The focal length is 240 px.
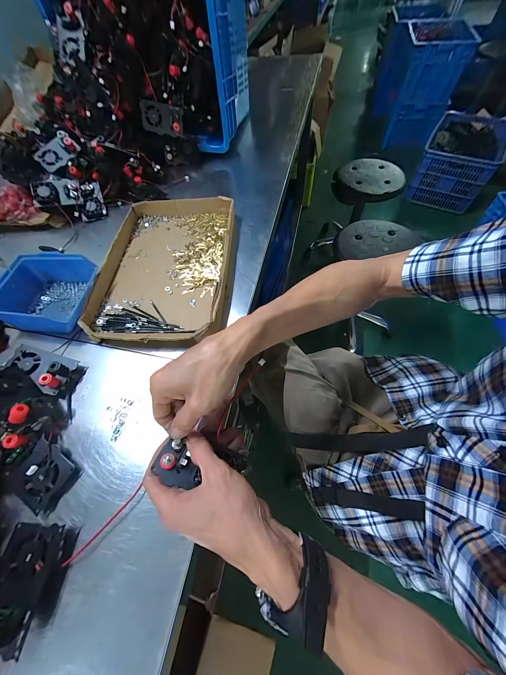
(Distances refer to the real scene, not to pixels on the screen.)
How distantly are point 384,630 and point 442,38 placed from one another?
8.486 feet

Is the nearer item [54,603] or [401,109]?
[54,603]

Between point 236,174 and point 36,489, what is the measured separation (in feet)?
2.444

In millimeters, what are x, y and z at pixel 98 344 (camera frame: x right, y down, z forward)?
(-248, 12, 380)

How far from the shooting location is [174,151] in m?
0.635

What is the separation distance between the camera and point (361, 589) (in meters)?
0.222

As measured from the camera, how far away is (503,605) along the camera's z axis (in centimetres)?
15.9

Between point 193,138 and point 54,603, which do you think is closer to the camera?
point 54,603

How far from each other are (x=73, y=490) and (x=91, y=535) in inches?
2.22

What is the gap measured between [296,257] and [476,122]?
1449 millimetres

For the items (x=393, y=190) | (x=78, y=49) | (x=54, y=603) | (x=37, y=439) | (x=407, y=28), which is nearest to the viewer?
(x=54, y=603)

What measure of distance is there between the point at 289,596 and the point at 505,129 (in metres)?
2.539

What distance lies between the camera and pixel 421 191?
1.571 m

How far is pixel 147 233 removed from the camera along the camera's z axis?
1.662ft

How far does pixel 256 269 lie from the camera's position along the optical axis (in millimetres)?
436

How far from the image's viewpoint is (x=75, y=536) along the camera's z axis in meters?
0.256

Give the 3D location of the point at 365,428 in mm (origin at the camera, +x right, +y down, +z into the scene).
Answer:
(179, 145, 377)

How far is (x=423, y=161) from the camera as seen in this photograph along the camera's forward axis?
1.457 meters

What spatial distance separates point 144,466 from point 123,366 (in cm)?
14.8

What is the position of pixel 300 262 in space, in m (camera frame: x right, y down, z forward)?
(0.311, -0.488, 1.537)

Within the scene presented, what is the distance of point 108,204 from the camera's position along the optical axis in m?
0.561

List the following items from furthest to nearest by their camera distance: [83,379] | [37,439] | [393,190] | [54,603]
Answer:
[393,190], [83,379], [37,439], [54,603]

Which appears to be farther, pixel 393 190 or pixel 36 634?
pixel 393 190
